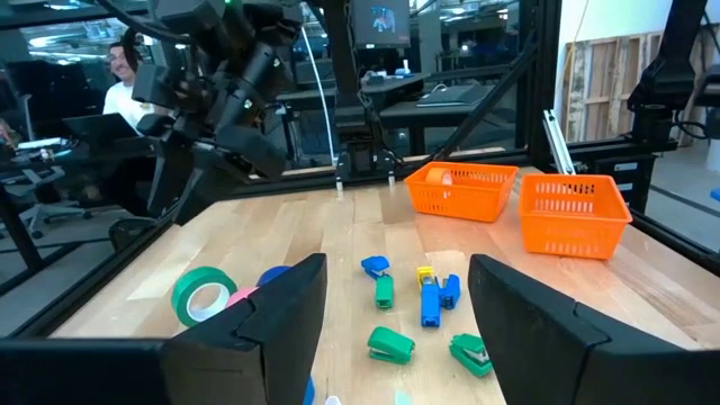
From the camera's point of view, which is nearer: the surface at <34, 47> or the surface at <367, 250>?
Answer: surface at <367, 250>
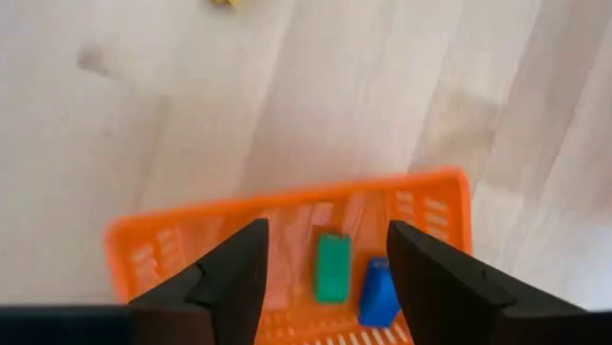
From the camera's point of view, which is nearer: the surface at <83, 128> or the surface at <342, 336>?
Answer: surface at <83, 128>
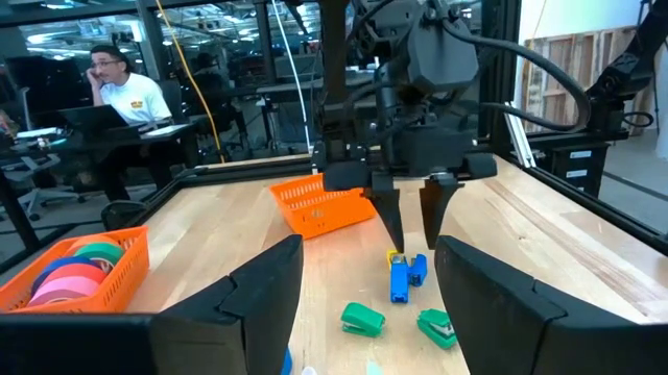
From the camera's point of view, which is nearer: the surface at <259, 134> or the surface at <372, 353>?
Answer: surface at <372, 353>
